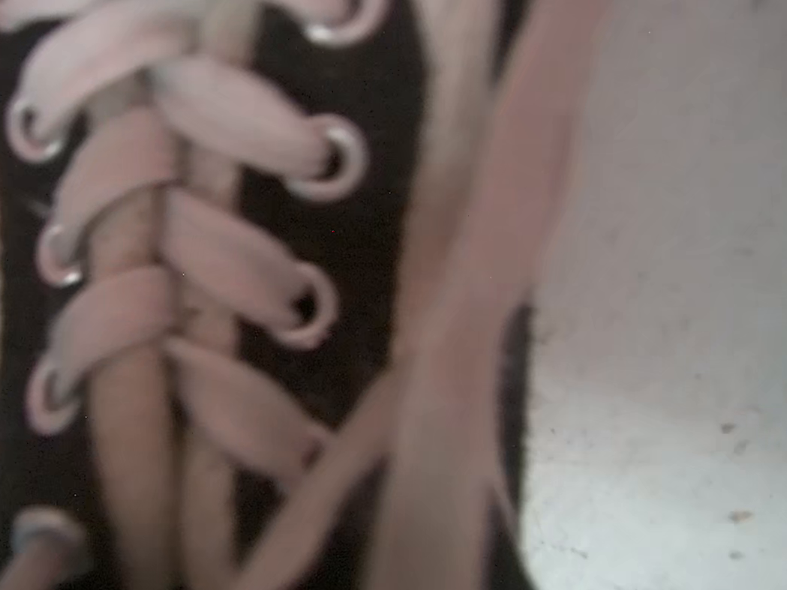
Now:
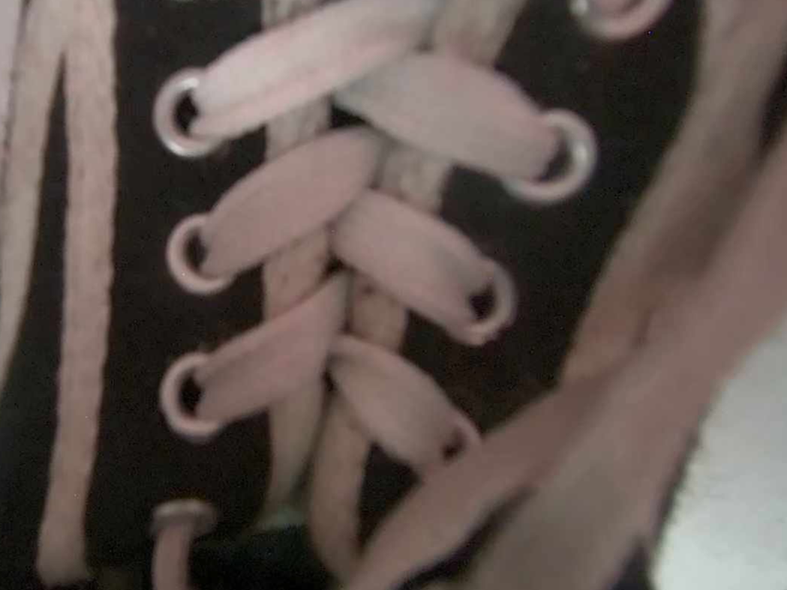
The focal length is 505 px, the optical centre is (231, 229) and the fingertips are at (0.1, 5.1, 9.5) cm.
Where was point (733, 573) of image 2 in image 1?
[675, 539]
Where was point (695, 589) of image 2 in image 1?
[641, 559]
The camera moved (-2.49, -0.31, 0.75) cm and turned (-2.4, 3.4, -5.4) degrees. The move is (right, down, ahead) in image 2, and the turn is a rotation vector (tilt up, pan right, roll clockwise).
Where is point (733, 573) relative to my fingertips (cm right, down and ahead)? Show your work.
In image 1: (675, 539)
Lens distortion: small
Without the rotation = (675, 539) rotated by (2.4, -3.4, 5.4) degrees = (587, 533)
Disparity in x = 587 - 733 = -146 px
Pixels from centre = 587 - 231 = 356 px
Depth = (focal length * move right - pixels from centre * move ahead) / disparity = (505 * (-2.49) - 356 * 0.75) / (-146) = (-1257.45 - 267) / (-146) = -1524.45 / (-146) = 10.4 cm
Right of the camera ≈ 10.4 cm
Down from the camera ≈ 6.6 cm
From the fingertips = (right, down, depth) - fingertips = (10.4, 6.6, 10.4) - (0.1, 5.1, 9.5) = (10.3, 1.5, 0.9) cm
Would closing now pinch that exact spot? no
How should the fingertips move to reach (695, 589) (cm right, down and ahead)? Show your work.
In image 1: (641, 559)
Lens distortion: small
Without the rotation = (641, 559) rotated by (2.4, -3.4, 5.4) degrees = (555, 550)
Disparity in x = 555 - 695 = -140 px
Pixels from centre = 555 - 231 = 324 px
Depth = (focal length * move right - pixels from centre * move ahead) / disparity = (505 * (-2.49) - 324 * 0.75) / (-140) = (-1257.45 - 243) / (-140) = -1500.45 / (-140) = 10.7 cm
Right of the camera ≈ 9.9 cm
Down from the camera ≈ 7.1 cm
From the fingertips = (right, down, depth) - fingertips = (9.9, 7.1, 10.7) - (0.1, 5.1, 9.5) = (9.8, 2.0, 1.2) cm
Would closing now pinch that exact spot? no
